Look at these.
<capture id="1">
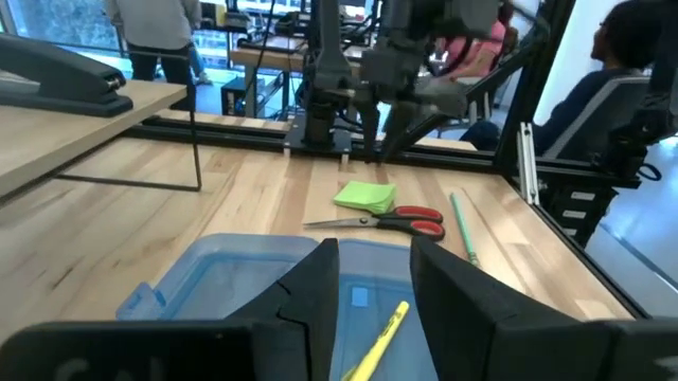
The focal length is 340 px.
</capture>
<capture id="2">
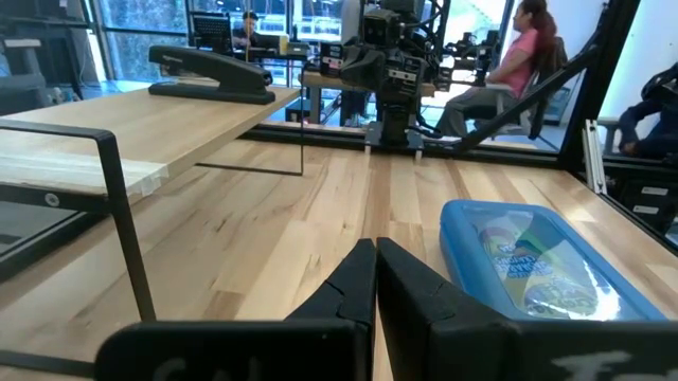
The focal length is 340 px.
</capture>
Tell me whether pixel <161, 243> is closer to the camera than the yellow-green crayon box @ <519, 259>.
No
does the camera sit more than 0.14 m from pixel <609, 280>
Yes
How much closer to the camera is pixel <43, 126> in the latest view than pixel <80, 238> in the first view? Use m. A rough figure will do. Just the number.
0.20
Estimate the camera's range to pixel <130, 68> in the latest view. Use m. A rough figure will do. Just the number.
4.25
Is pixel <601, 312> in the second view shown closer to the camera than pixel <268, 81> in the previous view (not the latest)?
Yes
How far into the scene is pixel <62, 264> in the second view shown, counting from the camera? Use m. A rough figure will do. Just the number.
0.35
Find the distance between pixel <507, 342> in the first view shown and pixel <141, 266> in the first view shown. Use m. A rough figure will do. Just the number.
0.37
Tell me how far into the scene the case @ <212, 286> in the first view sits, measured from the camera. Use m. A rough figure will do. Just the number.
0.33
